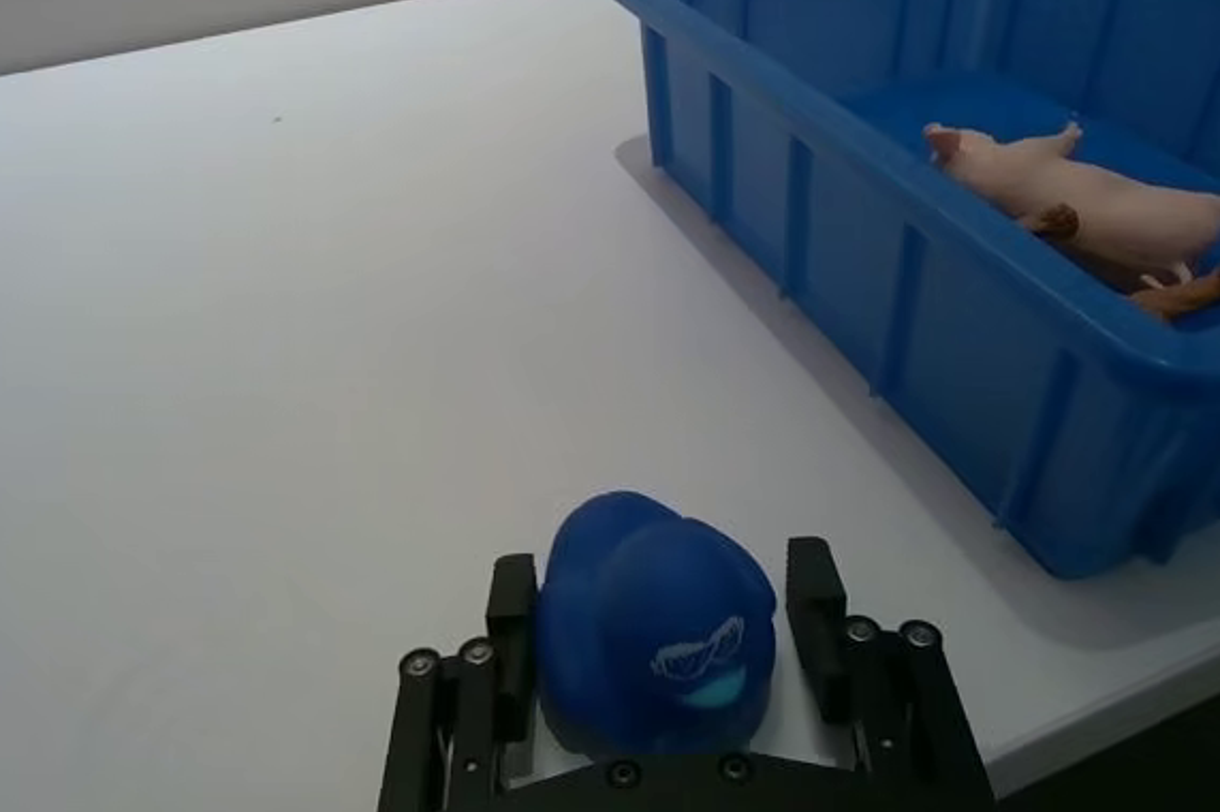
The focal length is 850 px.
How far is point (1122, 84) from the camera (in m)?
0.30
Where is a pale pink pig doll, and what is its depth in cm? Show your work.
Pixel: (1152, 229)
Edge pixels: (927, 142), (1217, 237)
Apparent span = √((1217 − 927)² + (237 − 142)²) = 305 px
True span ≈ 8.4 cm
Depth = focal length × true span ÷ apparent span = 850 × 8.4 ÷ 305 = 23.4 cm
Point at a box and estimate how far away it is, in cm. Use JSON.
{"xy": [1109, 428], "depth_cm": 14.7}
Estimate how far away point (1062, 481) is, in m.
0.16
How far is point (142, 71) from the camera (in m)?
0.42
